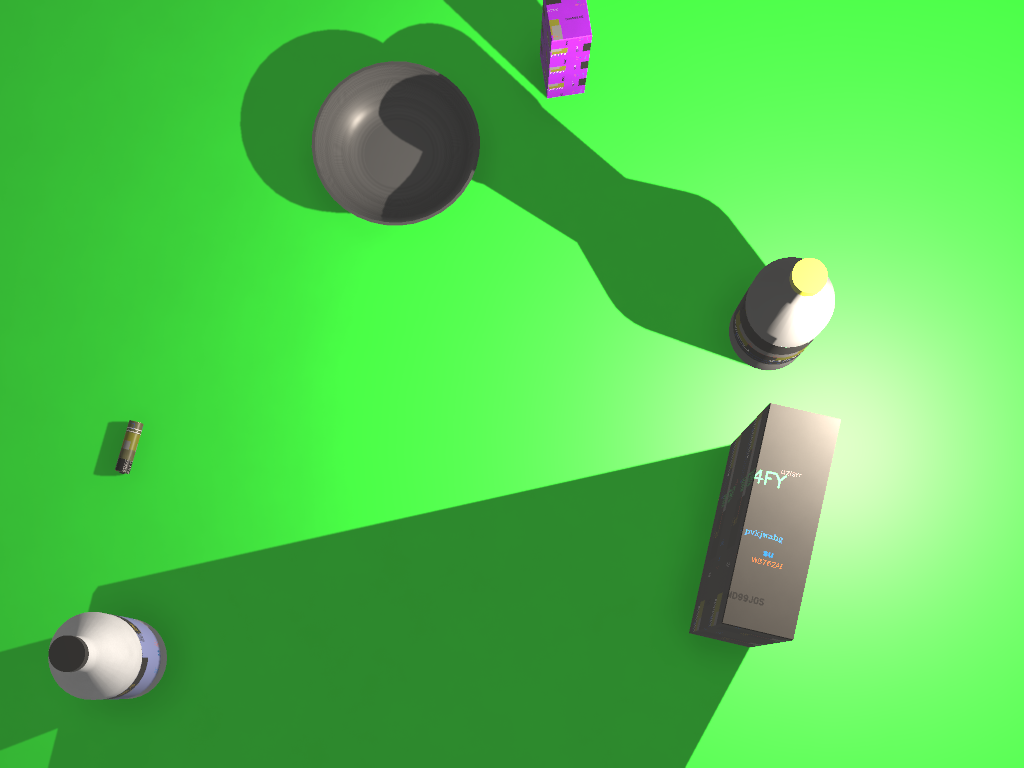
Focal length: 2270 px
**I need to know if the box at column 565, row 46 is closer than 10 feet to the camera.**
yes

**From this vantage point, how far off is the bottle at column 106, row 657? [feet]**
6.3

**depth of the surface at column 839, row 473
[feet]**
7.2

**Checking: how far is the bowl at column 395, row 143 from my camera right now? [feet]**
7.3

